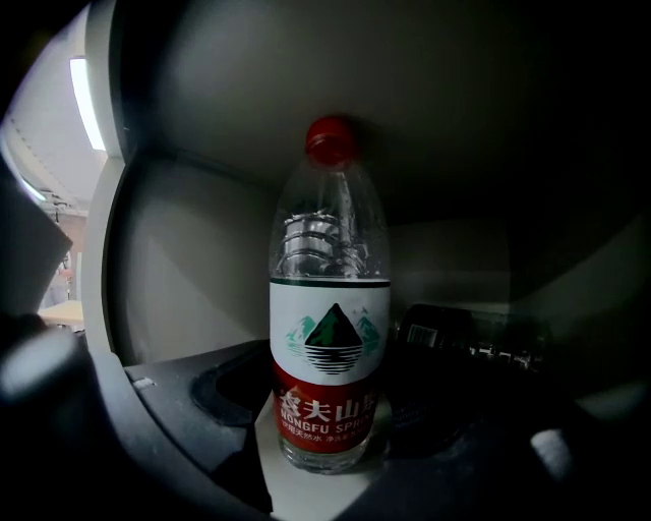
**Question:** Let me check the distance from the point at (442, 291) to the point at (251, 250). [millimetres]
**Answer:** 292 millimetres

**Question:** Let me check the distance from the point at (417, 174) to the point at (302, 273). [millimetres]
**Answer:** 155 millimetres

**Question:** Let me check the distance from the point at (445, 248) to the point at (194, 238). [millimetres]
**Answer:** 341 millimetres

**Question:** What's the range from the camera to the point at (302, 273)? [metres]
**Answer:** 0.064 metres

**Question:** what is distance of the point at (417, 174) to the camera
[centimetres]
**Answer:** 13.1 centimetres

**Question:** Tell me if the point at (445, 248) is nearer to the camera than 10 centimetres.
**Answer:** no

